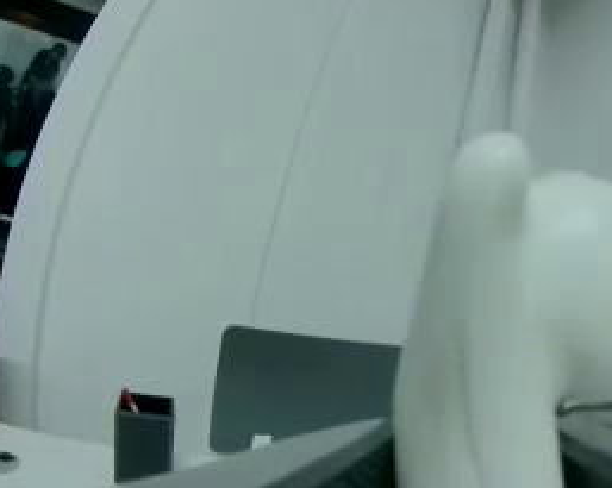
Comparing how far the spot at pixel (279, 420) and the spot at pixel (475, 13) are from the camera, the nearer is the spot at pixel (279, 420).
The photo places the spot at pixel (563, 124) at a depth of one hundred two centimetres.
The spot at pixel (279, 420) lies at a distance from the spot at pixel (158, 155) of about sixty centimetres.
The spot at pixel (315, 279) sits ninety-four centimetres from the camera.
